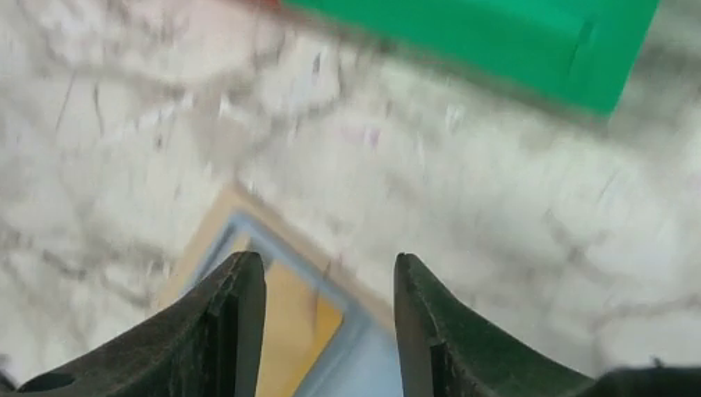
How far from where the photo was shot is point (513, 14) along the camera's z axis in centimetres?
16.9

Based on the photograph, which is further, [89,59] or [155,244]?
[89,59]

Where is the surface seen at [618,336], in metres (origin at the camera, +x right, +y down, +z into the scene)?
(0.086, 0.044, 0.194)

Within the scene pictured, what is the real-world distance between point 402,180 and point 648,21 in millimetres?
103

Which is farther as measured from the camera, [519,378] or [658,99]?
[658,99]

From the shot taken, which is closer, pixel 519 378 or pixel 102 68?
pixel 519 378

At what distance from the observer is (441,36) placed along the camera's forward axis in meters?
0.19

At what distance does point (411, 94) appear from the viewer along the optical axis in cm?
22.7

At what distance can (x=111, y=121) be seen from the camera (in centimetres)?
28.6

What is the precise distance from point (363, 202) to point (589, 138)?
8.4cm

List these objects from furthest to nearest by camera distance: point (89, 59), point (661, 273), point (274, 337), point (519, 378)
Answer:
point (89, 59) > point (274, 337) > point (661, 273) > point (519, 378)

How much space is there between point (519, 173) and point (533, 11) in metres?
0.06

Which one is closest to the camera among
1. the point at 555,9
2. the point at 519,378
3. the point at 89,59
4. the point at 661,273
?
the point at 519,378

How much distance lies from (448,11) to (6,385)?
286 millimetres

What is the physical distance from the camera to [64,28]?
30.2 cm

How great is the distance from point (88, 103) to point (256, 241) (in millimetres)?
121

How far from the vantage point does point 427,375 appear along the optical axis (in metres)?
0.09

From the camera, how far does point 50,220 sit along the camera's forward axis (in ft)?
0.98

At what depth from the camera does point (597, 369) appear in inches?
7.74

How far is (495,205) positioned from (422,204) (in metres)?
0.03

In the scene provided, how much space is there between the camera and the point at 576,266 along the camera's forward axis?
0.20 meters

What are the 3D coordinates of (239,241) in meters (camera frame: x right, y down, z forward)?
(-0.045, 0.018, 0.249)

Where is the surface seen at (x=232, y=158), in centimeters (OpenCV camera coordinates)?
(-5.0, -1.7, 25.7)
